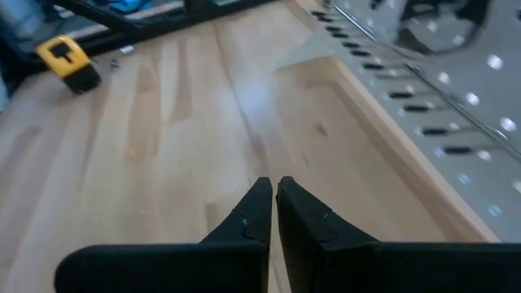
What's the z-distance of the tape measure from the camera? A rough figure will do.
roughly 39 cm
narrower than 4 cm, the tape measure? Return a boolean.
false
